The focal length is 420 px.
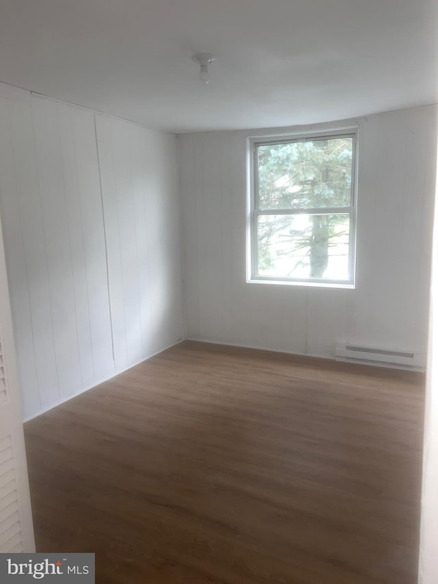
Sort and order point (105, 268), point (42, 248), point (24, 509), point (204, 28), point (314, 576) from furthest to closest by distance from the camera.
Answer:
point (105, 268)
point (42, 248)
point (204, 28)
point (314, 576)
point (24, 509)

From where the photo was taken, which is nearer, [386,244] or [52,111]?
[52,111]

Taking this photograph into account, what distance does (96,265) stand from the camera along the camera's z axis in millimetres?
3666

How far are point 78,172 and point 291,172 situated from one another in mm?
2166

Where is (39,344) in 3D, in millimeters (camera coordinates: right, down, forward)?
(-1364, 395, 3154)

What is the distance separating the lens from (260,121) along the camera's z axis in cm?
402

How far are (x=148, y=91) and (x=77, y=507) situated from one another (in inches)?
108

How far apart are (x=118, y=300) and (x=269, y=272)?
172 centimetres

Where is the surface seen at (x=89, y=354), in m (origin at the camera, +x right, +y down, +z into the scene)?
(-1.14, 0.56, 3.68)

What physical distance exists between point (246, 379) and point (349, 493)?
5.48ft

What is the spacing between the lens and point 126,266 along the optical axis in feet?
13.3

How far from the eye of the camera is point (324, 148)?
4207mm

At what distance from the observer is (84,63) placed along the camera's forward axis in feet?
8.11

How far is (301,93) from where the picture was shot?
312 centimetres

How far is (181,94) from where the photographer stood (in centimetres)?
309

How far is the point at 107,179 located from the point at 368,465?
3.06 m

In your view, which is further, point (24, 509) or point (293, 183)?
point (293, 183)

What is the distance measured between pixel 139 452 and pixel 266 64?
255 cm

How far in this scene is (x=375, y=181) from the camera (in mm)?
3896

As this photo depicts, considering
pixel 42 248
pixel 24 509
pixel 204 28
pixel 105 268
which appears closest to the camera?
pixel 24 509

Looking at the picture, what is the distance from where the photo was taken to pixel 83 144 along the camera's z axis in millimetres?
3461

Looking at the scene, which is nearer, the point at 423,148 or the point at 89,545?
the point at 89,545

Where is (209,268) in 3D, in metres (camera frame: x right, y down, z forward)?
(-0.11, -0.28, 4.85)
